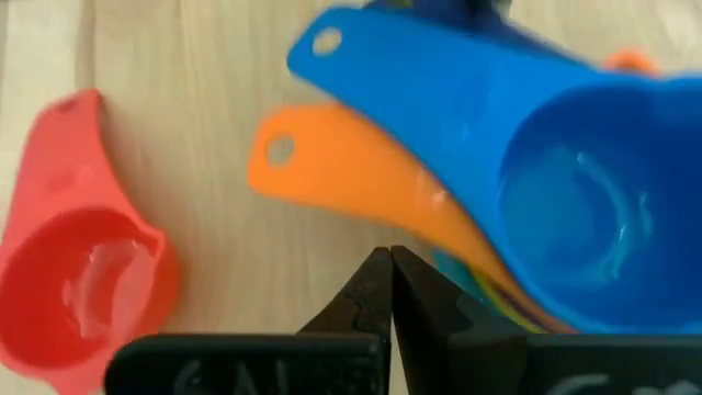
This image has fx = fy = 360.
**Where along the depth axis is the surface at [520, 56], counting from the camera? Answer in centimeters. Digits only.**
8.9

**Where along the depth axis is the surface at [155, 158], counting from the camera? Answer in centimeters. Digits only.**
16.3

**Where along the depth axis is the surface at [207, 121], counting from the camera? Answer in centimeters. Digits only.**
16.6

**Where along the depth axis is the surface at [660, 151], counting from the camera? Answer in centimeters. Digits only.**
9.2

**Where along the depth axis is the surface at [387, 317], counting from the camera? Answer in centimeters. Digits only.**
6.5

